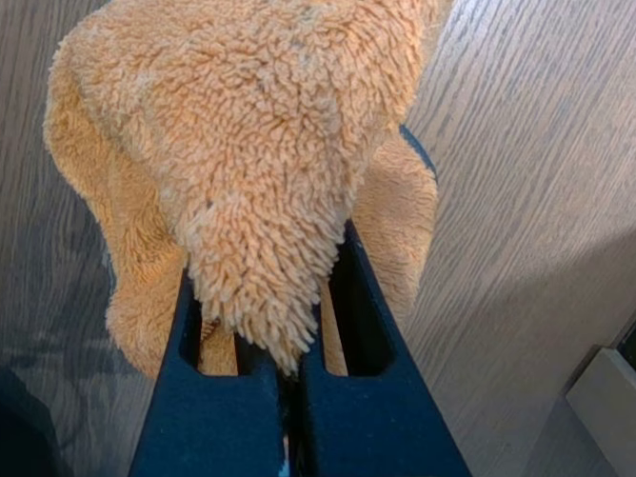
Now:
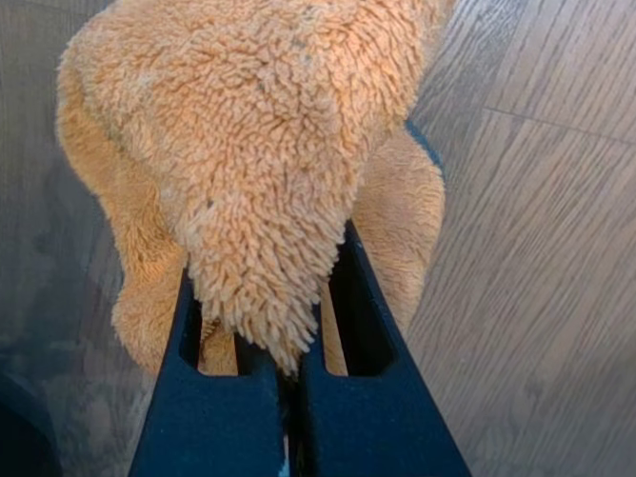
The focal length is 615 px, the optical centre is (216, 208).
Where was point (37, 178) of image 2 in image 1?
out of view
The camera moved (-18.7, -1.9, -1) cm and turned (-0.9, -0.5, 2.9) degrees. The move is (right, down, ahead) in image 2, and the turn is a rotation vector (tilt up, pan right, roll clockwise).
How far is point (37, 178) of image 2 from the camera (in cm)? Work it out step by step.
Same point in image 1: out of view, so can't triangulate
Estimated depth ≈ 47.0 cm
